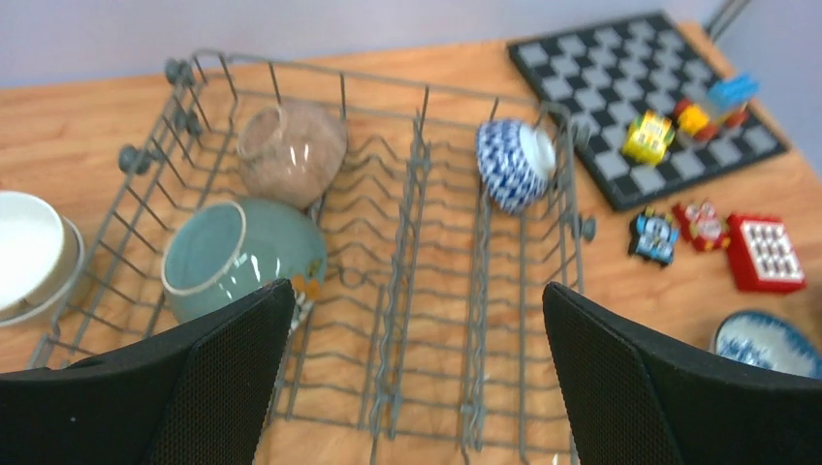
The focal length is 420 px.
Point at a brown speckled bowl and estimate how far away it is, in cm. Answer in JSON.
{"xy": [292, 142], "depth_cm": 41.6}
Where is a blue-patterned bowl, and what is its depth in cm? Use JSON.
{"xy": [515, 145], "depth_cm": 45.0}
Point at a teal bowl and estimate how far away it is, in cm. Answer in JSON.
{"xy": [246, 242], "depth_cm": 34.4}
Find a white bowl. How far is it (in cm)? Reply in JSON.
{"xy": [38, 242], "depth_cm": 40.6}
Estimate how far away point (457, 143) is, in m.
0.568
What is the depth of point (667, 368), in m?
0.074
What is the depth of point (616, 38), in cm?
67.2
